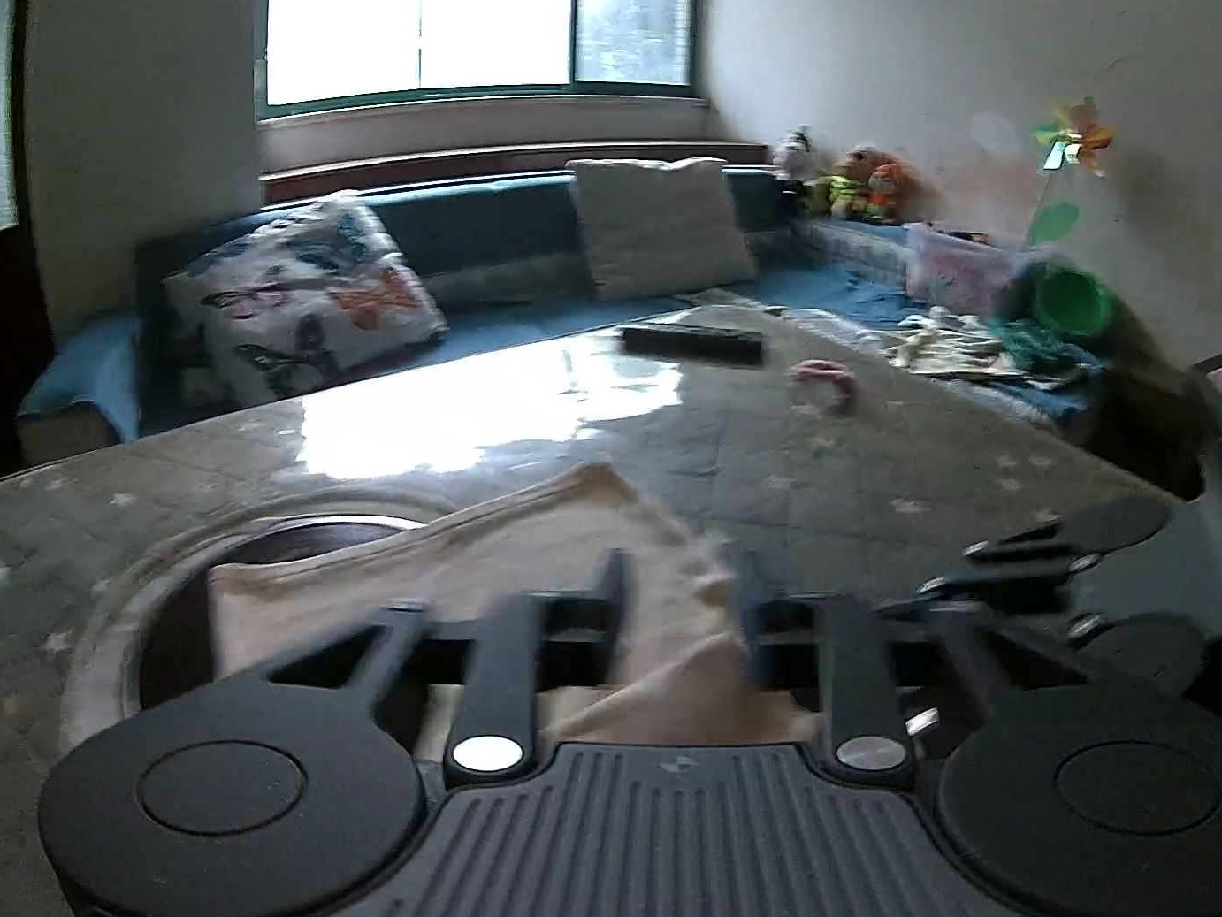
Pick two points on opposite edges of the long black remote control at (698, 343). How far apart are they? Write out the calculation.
True span: about 15.7 cm
Edges: (621, 336), (763, 349)
Span in the image = sqrt((763 - 621)^2 + (349 - 336)^2) = 143 px
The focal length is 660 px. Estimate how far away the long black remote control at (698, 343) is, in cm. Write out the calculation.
Distance = focal length * true span / span in the image = 660 * 15.7 / 143 = 72.5 cm
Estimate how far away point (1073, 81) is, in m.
1.576
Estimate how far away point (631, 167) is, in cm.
204.6
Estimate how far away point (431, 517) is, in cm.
42.7
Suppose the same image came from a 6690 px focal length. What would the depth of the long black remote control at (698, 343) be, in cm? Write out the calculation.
Distance = focal length * true span / span in the image = 6690 * 15.7 / 143 = 734.5 cm
